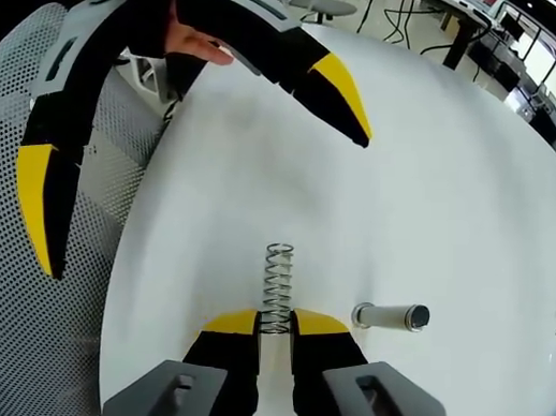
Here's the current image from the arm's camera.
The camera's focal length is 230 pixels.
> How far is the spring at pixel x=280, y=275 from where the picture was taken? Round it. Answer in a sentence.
In camera coordinates, the spring at pixel x=280, y=275 has a depth of 13 centimetres.
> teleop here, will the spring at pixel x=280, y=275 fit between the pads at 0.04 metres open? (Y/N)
Y.
